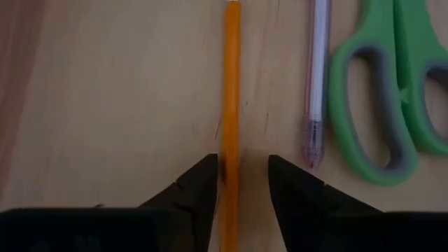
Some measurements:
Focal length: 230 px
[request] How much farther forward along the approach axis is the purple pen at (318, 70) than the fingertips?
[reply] 0.8 inches.
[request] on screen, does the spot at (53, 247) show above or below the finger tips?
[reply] Below.
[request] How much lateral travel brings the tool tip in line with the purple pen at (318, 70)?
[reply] Right 1.5 inches.
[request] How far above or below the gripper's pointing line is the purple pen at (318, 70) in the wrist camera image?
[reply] Up 1.7 inches.
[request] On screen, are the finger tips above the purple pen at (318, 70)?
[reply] No.
